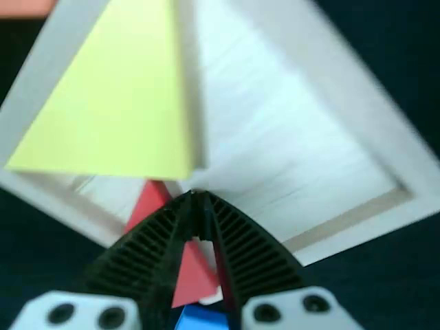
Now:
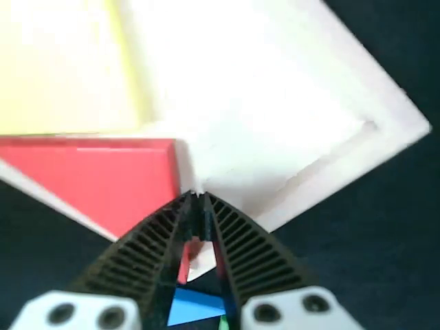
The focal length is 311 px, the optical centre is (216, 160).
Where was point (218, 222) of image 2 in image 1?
on the gripper
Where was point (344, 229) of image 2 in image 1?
[363, 269]
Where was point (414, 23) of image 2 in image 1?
out of view
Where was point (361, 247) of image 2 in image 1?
[376, 285]
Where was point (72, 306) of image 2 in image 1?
on the gripper
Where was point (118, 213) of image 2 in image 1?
hidden
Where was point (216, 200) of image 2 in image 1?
on the gripper
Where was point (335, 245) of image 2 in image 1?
[352, 281]
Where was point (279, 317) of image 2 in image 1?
on the gripper
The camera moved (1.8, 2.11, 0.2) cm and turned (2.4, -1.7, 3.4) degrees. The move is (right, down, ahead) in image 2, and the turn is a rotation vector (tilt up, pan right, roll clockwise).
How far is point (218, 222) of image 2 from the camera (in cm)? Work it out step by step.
Same point in image 1: it moves with the camera, so can't triangulate
Depth ≈ 11.0 cm
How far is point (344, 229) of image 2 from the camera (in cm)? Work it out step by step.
Same point in image 1: (363, 269)
Lens distortion: small
Without the rotation = (363, 269) rotated by (-2.4, 1.7, -3.4) degrees = (384, 276)
Shift in y = 276 − 229 = 47 px
Pixels from centre = 276 − 160 = 116 px
Depth = (focal length × move down − pixels from centre × move ahead) ÷ shift = (311 × 2.11 − 116 × 0.2) ÷ 47 = (656.21 − 23.2) ÷ 47 = 633.01 ÷ 47 = 13.5 cm
